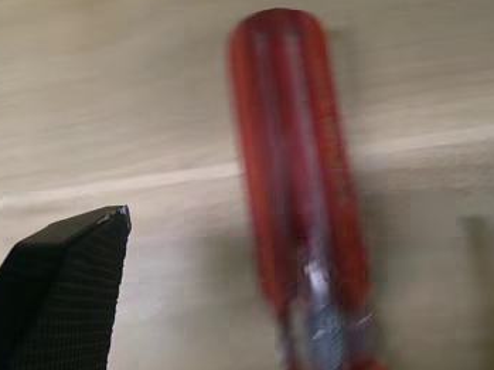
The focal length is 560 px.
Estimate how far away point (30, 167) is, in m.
0.16
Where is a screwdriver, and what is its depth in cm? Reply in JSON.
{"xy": [297, 241], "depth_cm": 12.2}
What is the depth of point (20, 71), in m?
0.16
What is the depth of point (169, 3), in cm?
15.7
